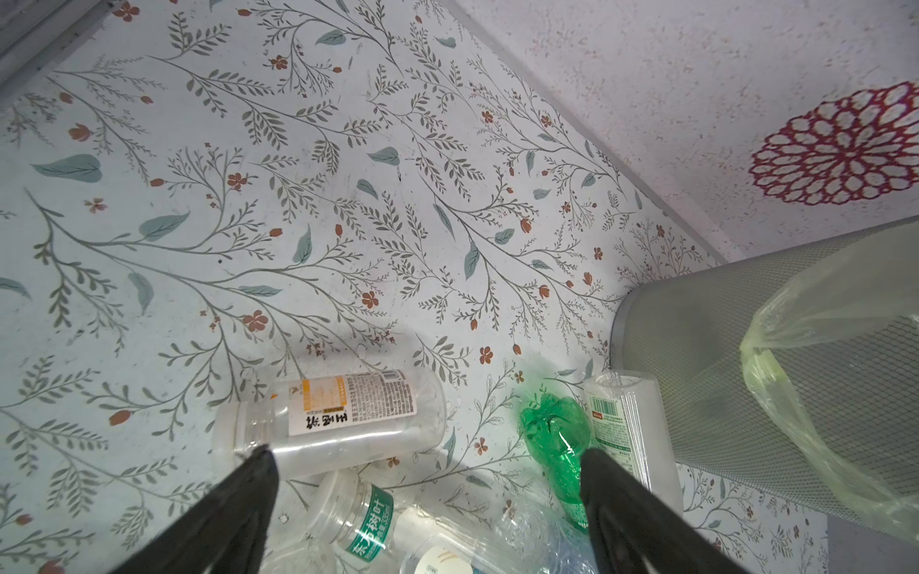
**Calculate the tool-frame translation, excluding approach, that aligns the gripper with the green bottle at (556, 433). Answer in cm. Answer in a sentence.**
The alignment correction needed for the green bottle at (556, 433) in the gripper's frame is 11.1 cm to the right and 14.7 cm down.

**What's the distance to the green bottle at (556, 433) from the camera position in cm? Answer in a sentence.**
The range from the camera to the green bottle at (556, 433) is 28.0 cm.

